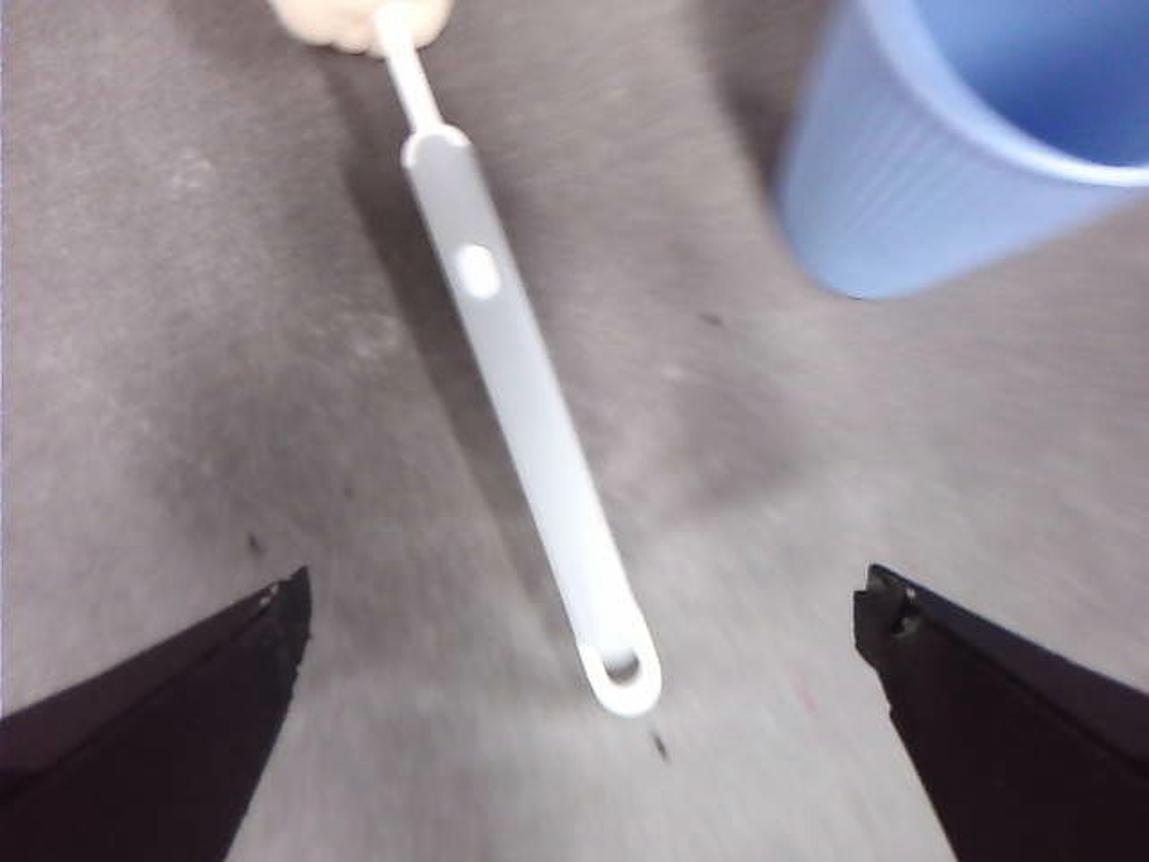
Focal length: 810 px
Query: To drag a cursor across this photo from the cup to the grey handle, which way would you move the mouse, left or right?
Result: Left
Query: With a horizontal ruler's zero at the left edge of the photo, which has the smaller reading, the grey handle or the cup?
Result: The grey handle
